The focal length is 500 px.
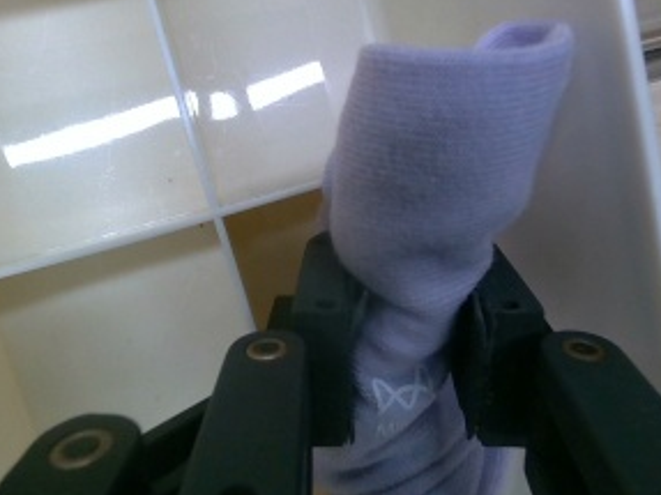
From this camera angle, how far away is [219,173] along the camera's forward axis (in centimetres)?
12.7

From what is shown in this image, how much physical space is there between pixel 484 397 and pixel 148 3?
0.112 metres

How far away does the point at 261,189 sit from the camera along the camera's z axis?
130 mm

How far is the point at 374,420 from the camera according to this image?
88 mm

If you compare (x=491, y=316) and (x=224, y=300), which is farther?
(x=224, y=300)

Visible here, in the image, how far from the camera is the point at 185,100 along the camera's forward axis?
123mm

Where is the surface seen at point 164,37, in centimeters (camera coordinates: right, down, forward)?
(-3.9, -5.0, 11.9)

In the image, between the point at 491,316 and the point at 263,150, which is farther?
the point at 263,150

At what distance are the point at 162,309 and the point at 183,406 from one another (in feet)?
0.085

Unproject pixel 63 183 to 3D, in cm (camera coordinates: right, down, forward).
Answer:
(-6.3, -1.5, 11.9)

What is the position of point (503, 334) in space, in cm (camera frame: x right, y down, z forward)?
(2.7, 1.3, 7.6)

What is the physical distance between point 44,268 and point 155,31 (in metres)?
0.062

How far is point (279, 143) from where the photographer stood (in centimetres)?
13.0

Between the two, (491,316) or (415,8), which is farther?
(415,8)

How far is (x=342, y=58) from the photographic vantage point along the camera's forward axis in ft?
0.429

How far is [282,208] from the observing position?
130 mm

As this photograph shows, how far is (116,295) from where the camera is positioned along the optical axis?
0.407ft

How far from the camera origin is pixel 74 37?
0.117 metres

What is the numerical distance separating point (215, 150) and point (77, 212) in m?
0.036

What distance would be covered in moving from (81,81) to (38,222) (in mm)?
34
